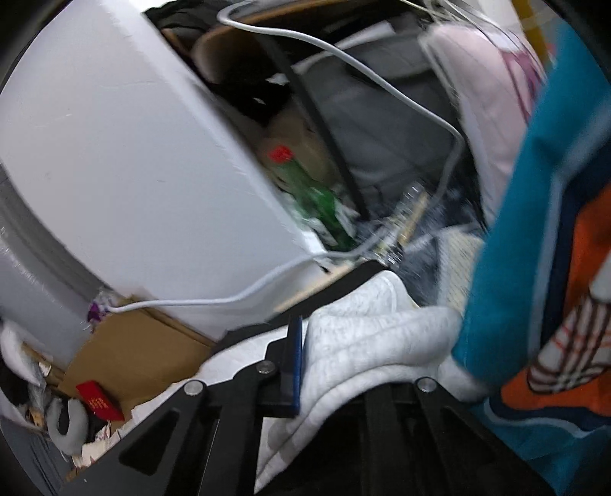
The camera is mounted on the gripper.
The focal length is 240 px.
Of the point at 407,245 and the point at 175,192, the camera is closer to the point at 175,192.
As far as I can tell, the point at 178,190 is 21 centimeters from the camera.
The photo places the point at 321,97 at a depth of 33 centimeters.
